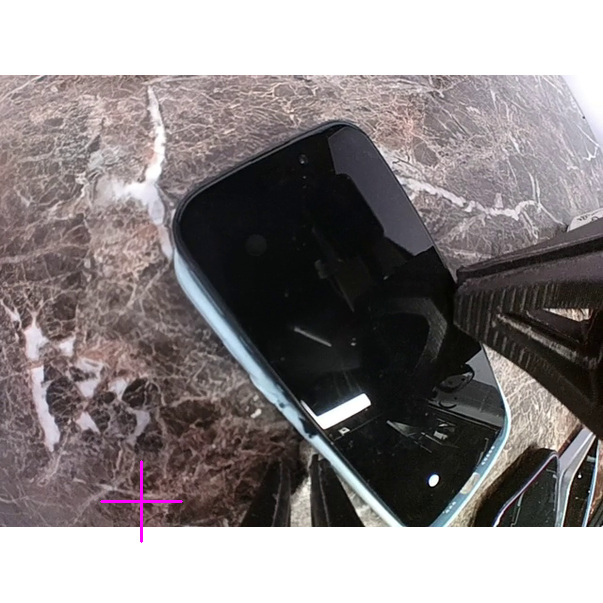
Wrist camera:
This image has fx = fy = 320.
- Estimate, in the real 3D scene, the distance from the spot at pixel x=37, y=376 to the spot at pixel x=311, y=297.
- around 8.5 centimeters
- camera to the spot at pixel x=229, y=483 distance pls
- around 9.0 centimeters
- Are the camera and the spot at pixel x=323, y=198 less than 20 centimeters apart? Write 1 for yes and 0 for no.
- 1
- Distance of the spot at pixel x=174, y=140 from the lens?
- around 9.7 centimeters
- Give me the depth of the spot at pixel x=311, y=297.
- around 8.5 centimeters
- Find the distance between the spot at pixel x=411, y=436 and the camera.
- around 9.7 centimeters
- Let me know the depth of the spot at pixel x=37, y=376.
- around 7.4 centimeters
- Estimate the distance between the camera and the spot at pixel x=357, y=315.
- around 9.0 centimeters
